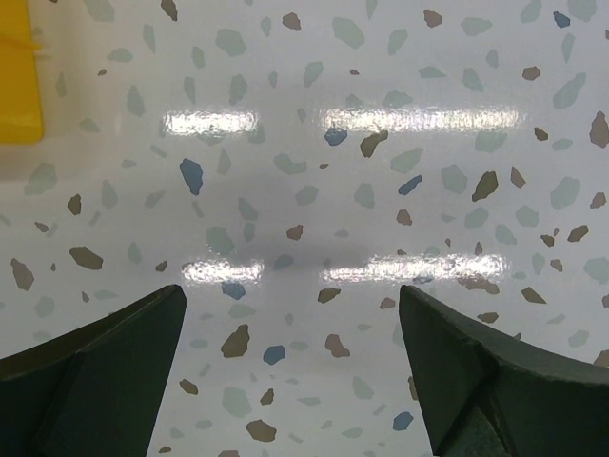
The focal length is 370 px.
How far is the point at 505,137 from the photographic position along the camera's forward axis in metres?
0.218

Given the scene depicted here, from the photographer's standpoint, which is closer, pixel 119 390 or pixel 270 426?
pixel 119 390

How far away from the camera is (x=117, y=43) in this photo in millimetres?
206

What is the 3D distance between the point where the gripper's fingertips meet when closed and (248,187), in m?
0.094

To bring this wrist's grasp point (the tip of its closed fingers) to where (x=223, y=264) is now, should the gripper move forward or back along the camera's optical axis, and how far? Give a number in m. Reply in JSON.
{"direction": "forward", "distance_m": 0.081}

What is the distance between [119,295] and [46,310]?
49mm

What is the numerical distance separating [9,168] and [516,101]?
0.302 m

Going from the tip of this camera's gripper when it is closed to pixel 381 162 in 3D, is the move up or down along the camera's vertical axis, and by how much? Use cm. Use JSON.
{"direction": "up", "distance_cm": 6.5}

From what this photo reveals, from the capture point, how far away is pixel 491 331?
3.81 inches

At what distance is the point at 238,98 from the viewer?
21.2 centimetres

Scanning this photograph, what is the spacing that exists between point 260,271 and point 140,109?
0.118m

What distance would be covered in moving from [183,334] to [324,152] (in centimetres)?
14.6

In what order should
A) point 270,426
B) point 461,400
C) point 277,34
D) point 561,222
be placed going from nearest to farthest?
point 461,400
point 277,34
point 561,222
point 270,426

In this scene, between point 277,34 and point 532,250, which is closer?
point 277,34

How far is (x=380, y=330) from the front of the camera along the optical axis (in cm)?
23.9

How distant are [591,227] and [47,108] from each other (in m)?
0.335

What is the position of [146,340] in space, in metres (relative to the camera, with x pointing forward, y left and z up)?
(0.113, 0.051, -0.033)

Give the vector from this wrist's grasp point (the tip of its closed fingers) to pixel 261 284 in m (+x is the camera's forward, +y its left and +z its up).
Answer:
(0.084, 0.023, -0.008)

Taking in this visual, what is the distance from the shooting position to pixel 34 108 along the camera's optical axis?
20.2cm

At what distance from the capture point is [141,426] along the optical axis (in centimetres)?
11.0

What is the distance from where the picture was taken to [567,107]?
0.216 meters

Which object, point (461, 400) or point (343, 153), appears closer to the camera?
point (461, 400)

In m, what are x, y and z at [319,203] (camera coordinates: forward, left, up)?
(0.224, -0.005, 0.017)

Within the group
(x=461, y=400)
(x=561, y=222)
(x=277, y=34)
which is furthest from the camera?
(x=561, y=222)

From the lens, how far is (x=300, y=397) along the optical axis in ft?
0.810

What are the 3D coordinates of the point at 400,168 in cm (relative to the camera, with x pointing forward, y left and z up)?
(22.1, -5.3, 3.8)

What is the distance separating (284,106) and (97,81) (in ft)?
0.352
